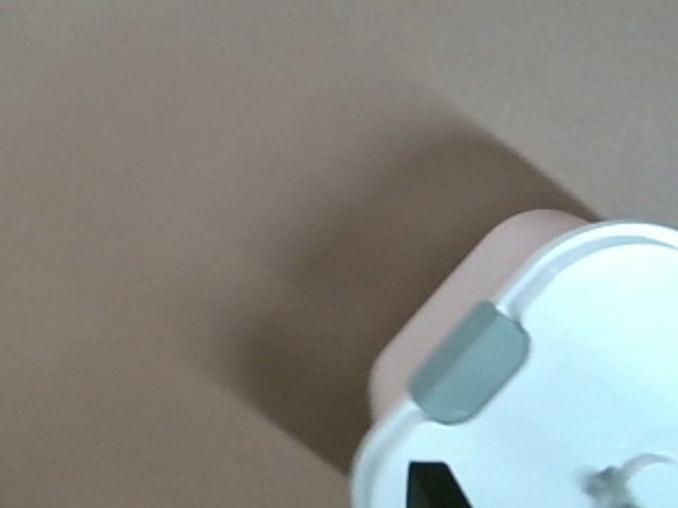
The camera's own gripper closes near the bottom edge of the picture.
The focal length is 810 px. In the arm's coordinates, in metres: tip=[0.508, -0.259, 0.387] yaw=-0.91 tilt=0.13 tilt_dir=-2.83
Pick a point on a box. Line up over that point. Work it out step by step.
Box: pixel (670, 419)
Going straight down, the gripper lands at: (230, 169)
Error right in the image ≈ 0.233 m
Error up in the image ≈ -0.109 m
Image right, in the arm's axes = (cos(yaw), sin(yaw)) = (cos(-0.91), sin(-0.91)) = (0.614, -0.790)
Image up, in the arm's axes = (-sin(yaw), cos(yaw)) = (0.790, 0.614)
Move = error right * image right + error up * image up = 0.233 * (0.614, -0.790) + (-0.109) * (0.790, 0.614) = (0.057, -0.251) m
Goal = tip + move = (0.508, -0.259) + (0.057, -0.251) = (0.565, -0.510) m
Length of the move = sqrt(0.057^2 + (-0.251)^2) = 0.257 m
Lined up to begin with (within 0.02 m)? 0.257 >= 0.02, so no
